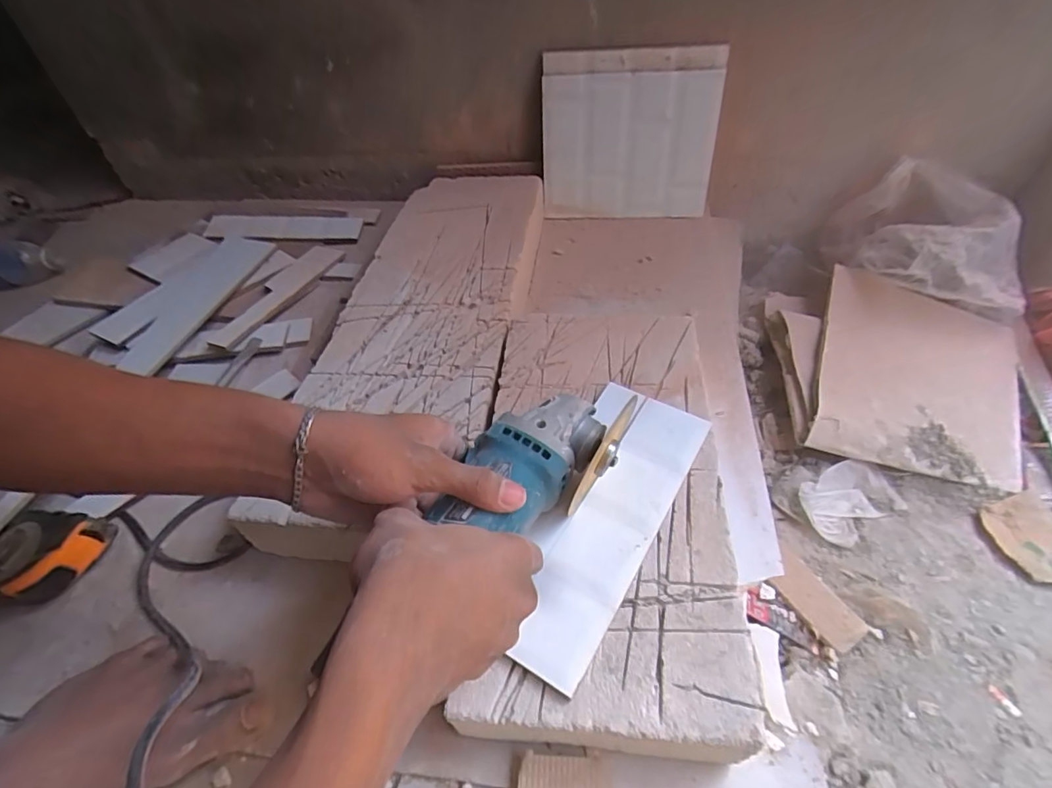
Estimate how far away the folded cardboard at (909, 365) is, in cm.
71.3
